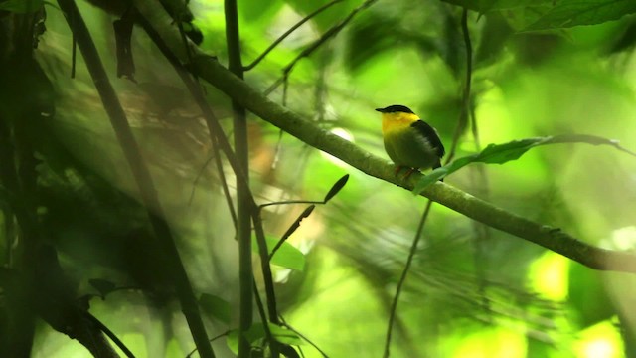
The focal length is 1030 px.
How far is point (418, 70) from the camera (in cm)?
134.2
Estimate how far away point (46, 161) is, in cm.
107.5
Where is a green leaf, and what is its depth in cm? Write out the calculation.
Pixel: (260, 335)
Edges: (227, 339), (296, 334)
Span in pixels = √((296 - 227)² + (339 - 334)²) = 69 px
Actual span ≈ 7.1 cm
Distance from the camera = focal length · actual span / span in pixels = 1030 · 7.1 / 69 = 106.0 cm
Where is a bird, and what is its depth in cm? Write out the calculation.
Pixel: (409, 139)
Edges: (384, 107), (434, 168)
Span in pixels = √((434 - 384)² + (168 - 107)²) = 79 px
Actual span ≈ 8.5 cm
Distance from the camera = focal length · actual span / span in pixels = 1030 · 8.5 / 79 = 110.8 cm
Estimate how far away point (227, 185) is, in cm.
115.1
